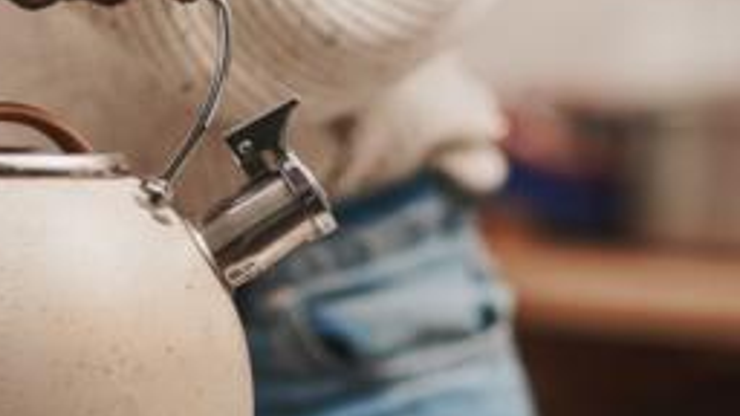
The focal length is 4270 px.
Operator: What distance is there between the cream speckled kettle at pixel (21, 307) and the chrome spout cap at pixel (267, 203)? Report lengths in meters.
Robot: 0.15 m
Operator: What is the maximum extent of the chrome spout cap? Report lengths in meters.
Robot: 0.07 m
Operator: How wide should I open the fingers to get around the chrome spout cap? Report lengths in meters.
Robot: 0.04 m
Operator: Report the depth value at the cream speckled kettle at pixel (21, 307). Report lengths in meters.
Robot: 1.59 m
